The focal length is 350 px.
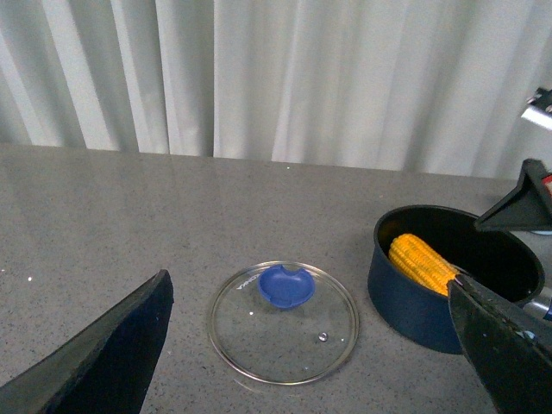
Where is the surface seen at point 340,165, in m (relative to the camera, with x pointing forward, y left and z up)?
(0.747, -0.141, 0.102)

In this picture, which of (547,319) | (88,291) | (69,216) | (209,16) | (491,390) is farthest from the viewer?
(209,16)

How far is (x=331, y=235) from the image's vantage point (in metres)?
0.529

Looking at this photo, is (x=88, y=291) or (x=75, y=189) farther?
(x=75, y=189)

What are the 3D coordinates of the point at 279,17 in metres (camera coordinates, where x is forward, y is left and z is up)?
(0.599, -0.006, 0.341)

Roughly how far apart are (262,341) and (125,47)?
0.570m

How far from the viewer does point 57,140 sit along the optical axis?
0.791 m

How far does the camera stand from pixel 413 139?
70.4 centimetres

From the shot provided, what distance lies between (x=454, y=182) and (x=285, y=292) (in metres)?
0.502

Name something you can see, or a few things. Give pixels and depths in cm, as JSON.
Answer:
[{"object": "corn", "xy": [423, 263], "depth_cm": 39.0}, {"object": "pot", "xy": [414, 302], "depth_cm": 33.9}]

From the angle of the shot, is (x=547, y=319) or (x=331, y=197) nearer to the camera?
(x=547, y=319)

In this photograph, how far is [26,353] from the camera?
0.347 meters

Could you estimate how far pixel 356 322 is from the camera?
0.385 meters

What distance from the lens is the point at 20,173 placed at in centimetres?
69.2

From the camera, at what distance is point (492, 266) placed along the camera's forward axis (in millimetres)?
418

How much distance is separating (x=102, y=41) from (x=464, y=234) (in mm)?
720

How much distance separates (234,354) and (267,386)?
49 millimetres

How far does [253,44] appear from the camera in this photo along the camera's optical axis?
0.621 metres
